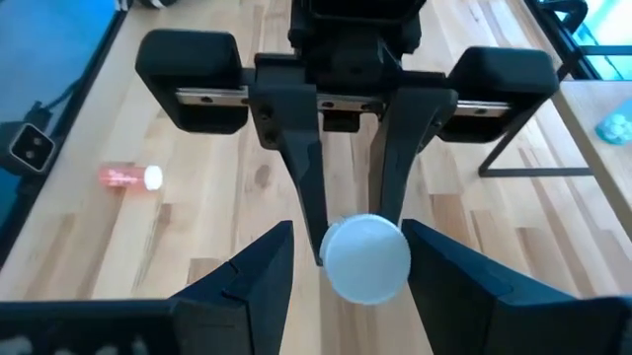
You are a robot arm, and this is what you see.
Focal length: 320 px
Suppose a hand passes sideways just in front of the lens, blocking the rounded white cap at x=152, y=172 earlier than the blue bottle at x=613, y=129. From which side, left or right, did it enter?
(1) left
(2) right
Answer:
1
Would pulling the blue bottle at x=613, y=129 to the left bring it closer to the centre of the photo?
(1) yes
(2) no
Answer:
1
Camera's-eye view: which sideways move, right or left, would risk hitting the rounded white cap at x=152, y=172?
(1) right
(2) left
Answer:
2
